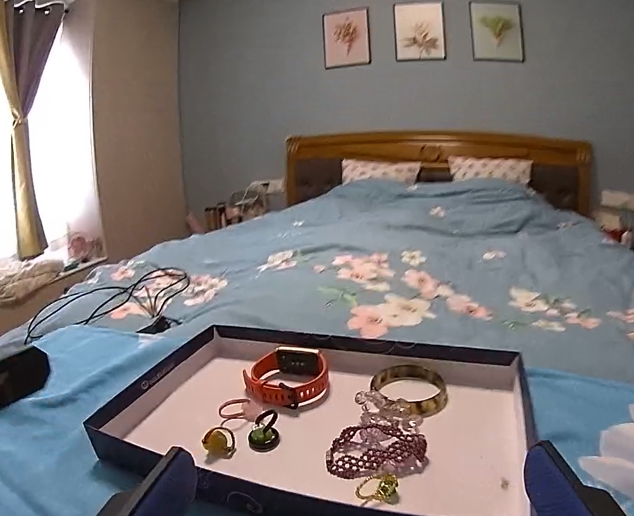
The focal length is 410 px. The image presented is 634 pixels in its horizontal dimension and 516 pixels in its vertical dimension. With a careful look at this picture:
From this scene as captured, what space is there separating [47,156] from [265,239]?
190.5cm

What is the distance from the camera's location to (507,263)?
1.02m

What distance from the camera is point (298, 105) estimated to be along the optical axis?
2.51 meters

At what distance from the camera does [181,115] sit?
2896 mm

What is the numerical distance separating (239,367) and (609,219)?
2296 mm

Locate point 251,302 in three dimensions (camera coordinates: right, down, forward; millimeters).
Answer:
(-111, 72, 672)

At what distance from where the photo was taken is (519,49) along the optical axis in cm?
188.8

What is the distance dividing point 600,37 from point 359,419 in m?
2.52

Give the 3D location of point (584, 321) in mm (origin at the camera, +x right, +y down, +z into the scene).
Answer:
(488, 97, 622)

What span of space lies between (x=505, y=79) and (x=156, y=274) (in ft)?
6.64

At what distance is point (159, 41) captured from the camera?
2.58 m

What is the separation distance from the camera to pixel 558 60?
5.927 feet

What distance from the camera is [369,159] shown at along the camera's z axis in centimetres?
230.3

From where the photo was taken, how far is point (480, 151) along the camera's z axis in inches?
80.40

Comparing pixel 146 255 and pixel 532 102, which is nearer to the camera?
pixel 146 255

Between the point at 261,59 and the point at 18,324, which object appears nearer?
the point at 18,324
